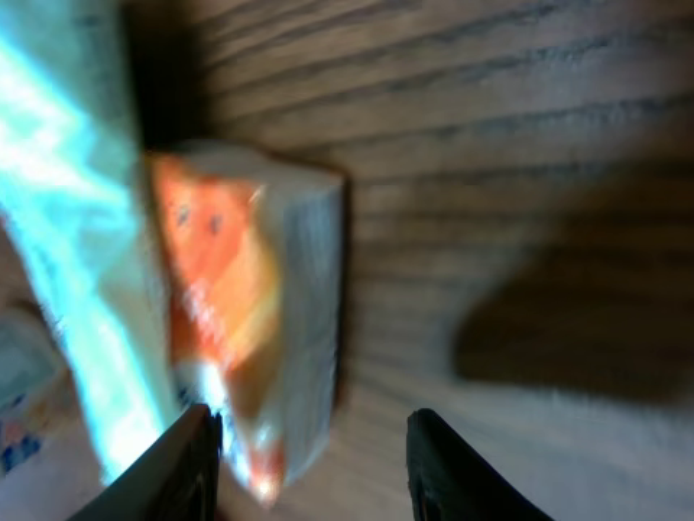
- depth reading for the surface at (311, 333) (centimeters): 10.0
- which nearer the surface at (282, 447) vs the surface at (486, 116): surface at (486, 116)
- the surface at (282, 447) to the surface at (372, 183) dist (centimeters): 6.0
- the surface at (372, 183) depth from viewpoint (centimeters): 9.6
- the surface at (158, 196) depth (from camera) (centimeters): 9.0
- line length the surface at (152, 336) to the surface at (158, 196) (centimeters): 2.9
